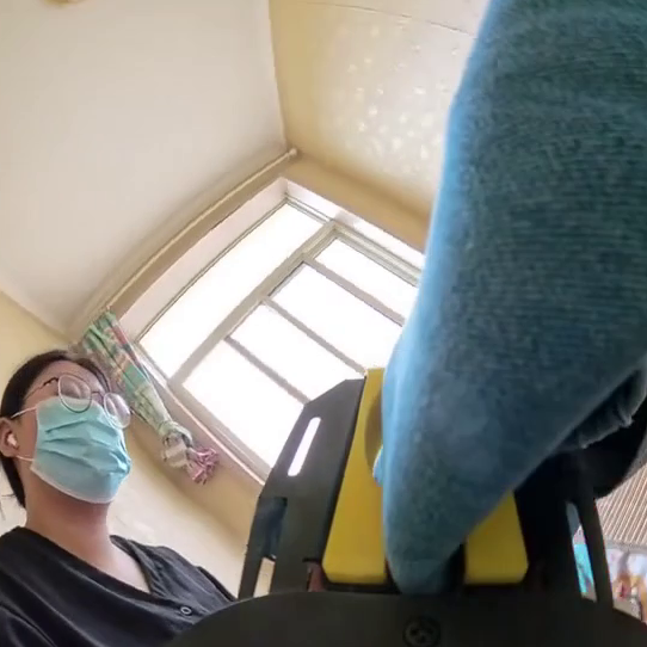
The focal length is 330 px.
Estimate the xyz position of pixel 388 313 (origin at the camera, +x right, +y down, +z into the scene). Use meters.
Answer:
(0.549, -0.092, 2.834)

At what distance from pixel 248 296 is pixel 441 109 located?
2.196 metres

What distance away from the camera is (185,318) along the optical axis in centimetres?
321.5

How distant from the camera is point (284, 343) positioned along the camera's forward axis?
2.898 metres

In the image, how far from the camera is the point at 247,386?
2.765 m

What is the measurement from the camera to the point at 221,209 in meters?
3.351

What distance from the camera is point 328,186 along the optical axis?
3.314 m

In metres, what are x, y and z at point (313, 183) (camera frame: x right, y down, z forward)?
(-0.157, -1.431, 3.365)

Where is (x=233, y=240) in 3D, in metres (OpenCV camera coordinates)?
(-0.976, -0.877, 3.560)

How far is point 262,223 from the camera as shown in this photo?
3634mm

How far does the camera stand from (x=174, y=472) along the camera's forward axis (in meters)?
2.213

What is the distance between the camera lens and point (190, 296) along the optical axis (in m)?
3.330

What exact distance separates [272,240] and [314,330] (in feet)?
3.847

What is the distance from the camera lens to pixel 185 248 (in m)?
3.200
